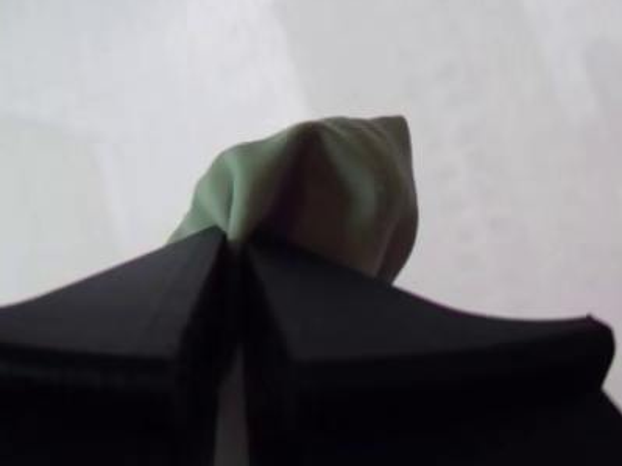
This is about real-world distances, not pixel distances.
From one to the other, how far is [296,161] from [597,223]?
502mm

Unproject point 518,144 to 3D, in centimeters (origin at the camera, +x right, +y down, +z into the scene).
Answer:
(20.4, -7.7, 49.3)

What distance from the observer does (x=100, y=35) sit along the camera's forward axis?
48.8cm

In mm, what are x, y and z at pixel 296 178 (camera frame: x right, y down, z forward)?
(-3, -11, 107)

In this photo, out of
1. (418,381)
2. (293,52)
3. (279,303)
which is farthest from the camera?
(293,52)

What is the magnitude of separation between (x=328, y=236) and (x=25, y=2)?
54.7 cm

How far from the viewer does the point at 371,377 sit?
4.1 cm

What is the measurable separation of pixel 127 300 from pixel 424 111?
459mm

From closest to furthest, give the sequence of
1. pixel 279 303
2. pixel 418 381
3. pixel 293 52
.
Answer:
pixel 418 381, pixel 279 303, pixel 293 52

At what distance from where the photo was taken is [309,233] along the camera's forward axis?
112mm

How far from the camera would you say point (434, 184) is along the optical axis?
0.499 meters

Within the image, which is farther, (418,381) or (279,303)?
(279,303)

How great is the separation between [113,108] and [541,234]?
45.0cm

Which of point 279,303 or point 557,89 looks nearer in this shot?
point 279,303

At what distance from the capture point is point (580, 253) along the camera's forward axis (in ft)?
1.676

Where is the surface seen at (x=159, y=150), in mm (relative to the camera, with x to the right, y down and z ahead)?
(-147, -78, 502)

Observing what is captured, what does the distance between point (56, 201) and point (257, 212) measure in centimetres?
48.9

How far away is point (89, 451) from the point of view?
39 mm

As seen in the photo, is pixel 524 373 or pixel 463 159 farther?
pixel 463 159

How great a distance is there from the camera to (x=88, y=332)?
0.166 feet

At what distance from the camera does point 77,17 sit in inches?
19.13

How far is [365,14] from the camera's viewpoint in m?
0.474

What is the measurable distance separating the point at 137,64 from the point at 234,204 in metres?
0.447
